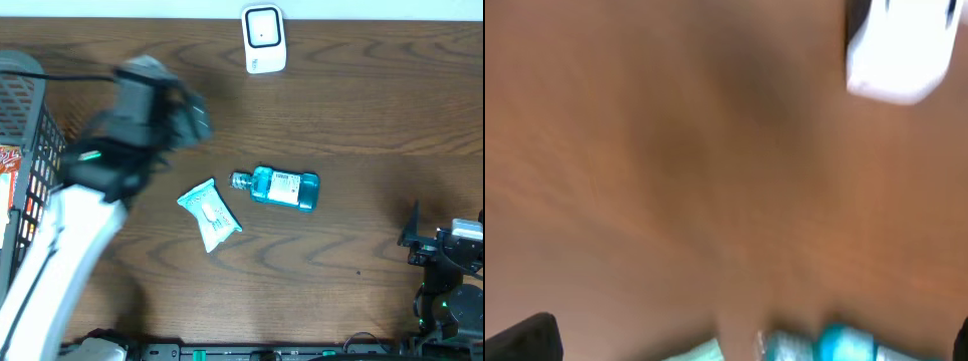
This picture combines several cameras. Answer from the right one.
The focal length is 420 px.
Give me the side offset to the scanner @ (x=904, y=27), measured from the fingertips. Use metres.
Maybe 0.136 metres to the right.
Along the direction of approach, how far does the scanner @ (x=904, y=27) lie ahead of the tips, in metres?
Roughly 0.331 metres ahead of the tips.
